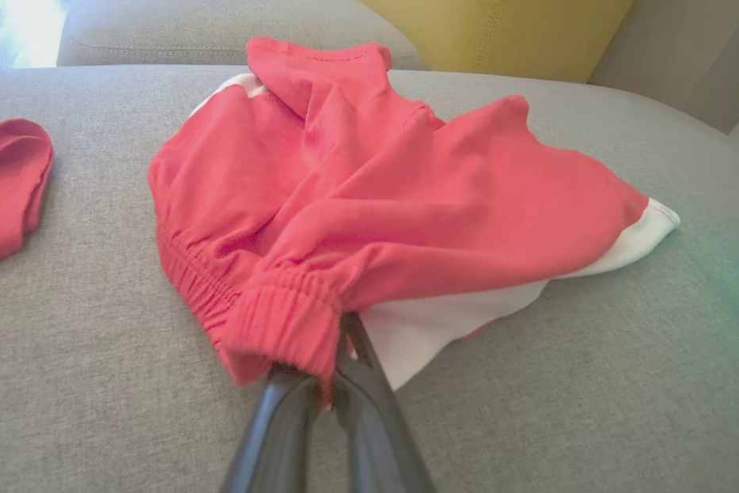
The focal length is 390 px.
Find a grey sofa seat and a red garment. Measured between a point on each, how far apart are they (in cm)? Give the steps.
Grey sofa seat: at (167, 19), depth: about 51.0 cm
Red garment: at (321, 143), depth: about 22.2 cm
Offset in the image plane: about 34.2 cm
Depth offset = 51.0 - 22.2 = 28.8 cm
Distance = sqrt(offset in the image plane^2 + depth offset^2) = sqrt(34.2^2 + 28.8^2) = 44.7 cm
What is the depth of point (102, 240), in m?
0.176
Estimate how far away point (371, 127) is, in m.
0.244
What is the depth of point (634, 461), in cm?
15.7
